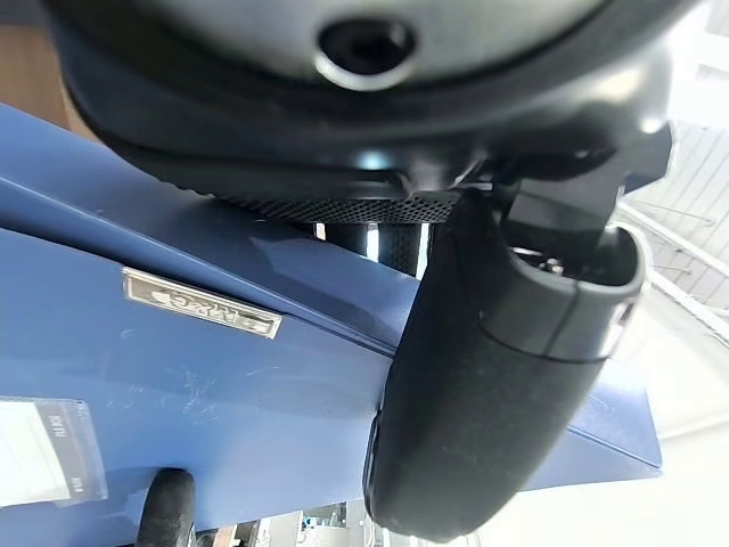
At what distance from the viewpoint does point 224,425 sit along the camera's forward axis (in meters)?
0.12

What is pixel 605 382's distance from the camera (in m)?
0.13

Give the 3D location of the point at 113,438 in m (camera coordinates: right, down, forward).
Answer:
(-0.094, 0.053, 0.121)

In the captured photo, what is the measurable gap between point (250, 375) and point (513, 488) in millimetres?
72

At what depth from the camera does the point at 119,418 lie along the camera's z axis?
0.375 feet

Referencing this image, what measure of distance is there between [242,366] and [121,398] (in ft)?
0.15

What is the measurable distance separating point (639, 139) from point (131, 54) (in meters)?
0.07

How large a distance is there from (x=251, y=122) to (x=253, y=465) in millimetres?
125

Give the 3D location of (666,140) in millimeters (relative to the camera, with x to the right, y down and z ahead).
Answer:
(44, -22, 52)

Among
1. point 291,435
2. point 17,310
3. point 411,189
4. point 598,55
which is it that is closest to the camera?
point 598,55

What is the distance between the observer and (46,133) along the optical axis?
0.09 metres

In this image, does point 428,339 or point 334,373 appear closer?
point 428,339

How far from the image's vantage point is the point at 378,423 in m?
0.09

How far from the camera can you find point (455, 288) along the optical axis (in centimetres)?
6.1

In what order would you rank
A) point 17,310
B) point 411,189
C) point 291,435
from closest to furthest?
1. point 411,189
2. point 17,310
3. point 291,435

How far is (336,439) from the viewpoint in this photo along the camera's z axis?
11.7cm

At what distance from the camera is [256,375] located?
0.322ft

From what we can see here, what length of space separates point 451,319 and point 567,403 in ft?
0.08

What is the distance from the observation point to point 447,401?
65 mm

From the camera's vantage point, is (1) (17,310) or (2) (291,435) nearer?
(1) (17,310)

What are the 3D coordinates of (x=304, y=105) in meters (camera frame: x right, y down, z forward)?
(-0.011, -0.026, 0.049)

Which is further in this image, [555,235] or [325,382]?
[325,382]
